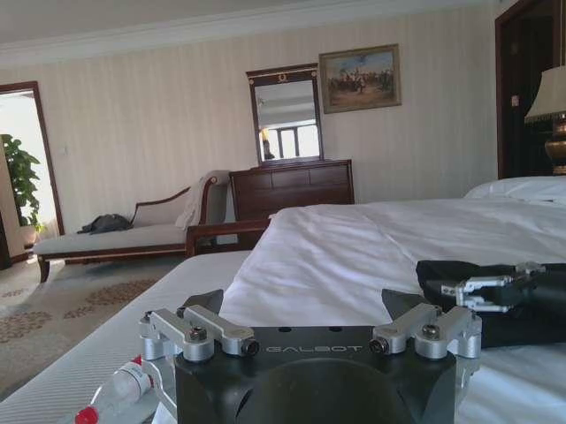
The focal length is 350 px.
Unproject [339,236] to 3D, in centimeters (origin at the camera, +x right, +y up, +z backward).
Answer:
(16.1, -5.9, -104.5)

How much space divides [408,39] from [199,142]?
7.975 feet

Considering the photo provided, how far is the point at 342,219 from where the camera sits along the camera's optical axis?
1297mm

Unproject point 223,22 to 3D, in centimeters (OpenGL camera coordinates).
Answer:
(-65.0, 203.7, -362.4)

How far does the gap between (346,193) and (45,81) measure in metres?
3.512

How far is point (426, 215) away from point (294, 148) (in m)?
2.649

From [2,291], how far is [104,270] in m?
0.845

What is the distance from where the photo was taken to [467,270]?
1.603 feet

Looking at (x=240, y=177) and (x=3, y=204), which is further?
(x=3, y=204)

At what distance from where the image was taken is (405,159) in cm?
370.0

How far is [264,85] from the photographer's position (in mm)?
3646

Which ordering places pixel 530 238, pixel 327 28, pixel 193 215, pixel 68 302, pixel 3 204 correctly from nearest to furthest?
pixel 530 238 → pixel 68 302 → pixel 193 215 → pixel 327 28 → pixel 3 204

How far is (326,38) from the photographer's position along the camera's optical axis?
3589 millimetres

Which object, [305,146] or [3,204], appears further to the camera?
[3,204]

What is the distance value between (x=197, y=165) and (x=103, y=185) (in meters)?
1.125

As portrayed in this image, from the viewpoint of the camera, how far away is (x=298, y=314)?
0.502 meters

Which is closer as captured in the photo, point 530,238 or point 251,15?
point 530,238

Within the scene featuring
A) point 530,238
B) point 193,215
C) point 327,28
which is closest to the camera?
point 530,238

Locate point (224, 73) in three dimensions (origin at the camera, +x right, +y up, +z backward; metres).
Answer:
(-0.651, 1.525, -3.698)

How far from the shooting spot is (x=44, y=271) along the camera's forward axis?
3.354m

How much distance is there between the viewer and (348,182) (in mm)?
3299

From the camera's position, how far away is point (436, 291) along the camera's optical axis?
472mm

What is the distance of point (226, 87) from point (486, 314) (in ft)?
12.221
